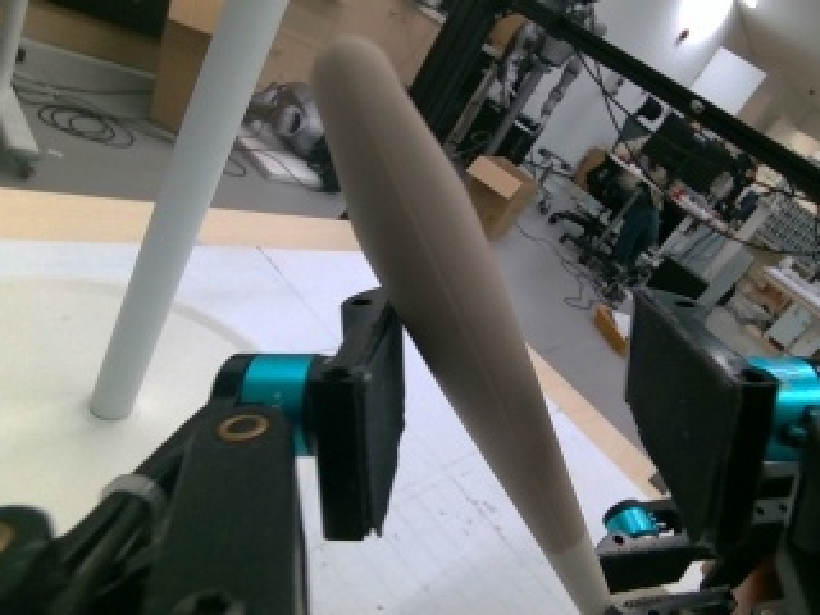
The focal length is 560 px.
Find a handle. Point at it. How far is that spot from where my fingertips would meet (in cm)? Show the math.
Where the fingertips would meet: pixel (511, 344), depth ≈ 11.4 cm
Handle: pixel (434, 270), depth ≈ 8.4 cm
Ahead = object depth - fingertip depth = 8.4 - 11.4 = -3.0 cm
Right of the fingertips ≈ -1.4 cm
Down from the fingertips ≈ -1.3 cm
Distance = √(ahead² + right² + down²) = √((-3.0)² + (-1.4)² + (-1.3)²) = 3.6 cm
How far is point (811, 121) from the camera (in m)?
4.539
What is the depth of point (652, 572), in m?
0.180
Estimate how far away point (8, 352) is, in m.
0.268
